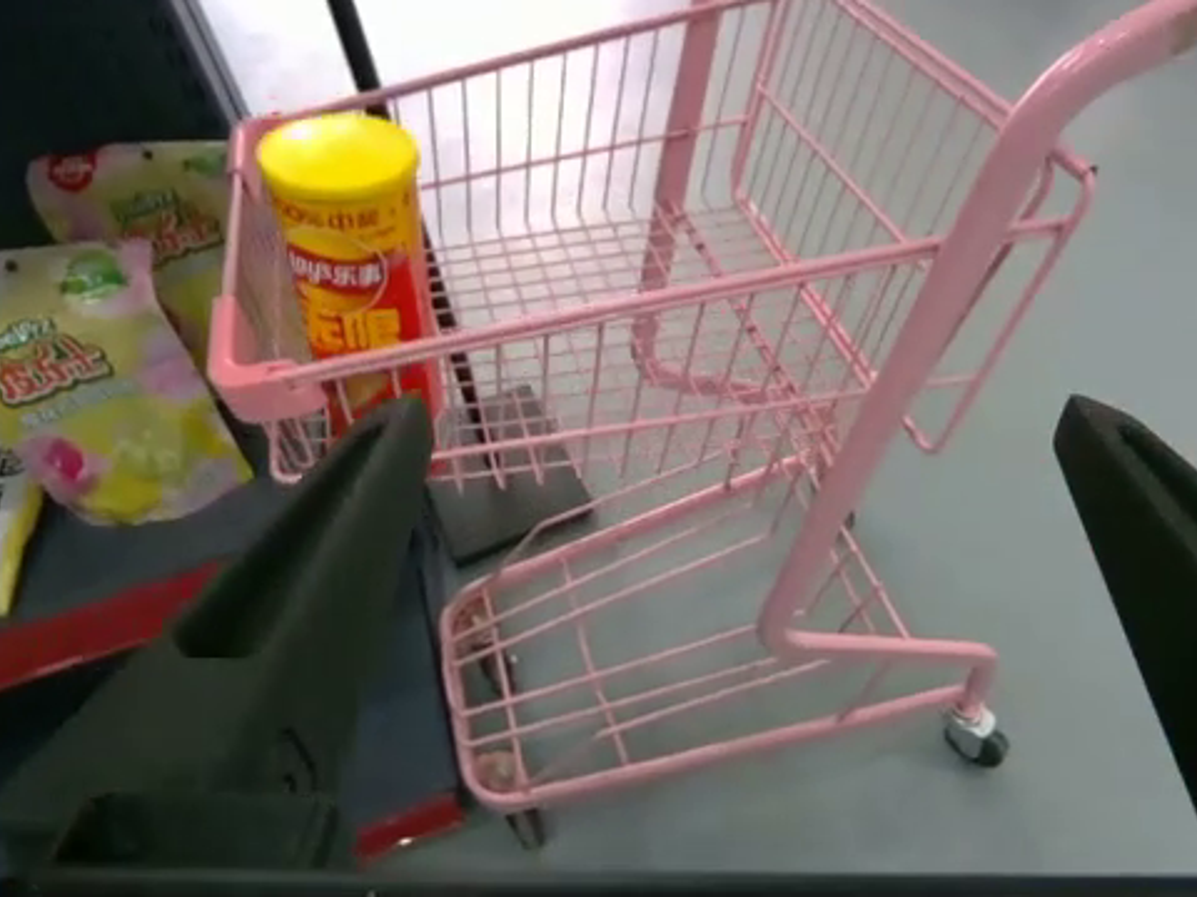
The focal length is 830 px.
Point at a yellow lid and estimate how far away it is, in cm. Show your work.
Position in the image: (335, 158)
Edge pixels: (258, 156), (417, 156)
Size in the image = 417 − 258 = 159 px
True size ≈ 6.9 cm
Depth = focal length × true size ÷ size in the image = 830 × 6.9 ÷ 159 = 36.0 cm
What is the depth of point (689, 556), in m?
1.164
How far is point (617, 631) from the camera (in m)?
1.087
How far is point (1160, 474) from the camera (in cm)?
10.3
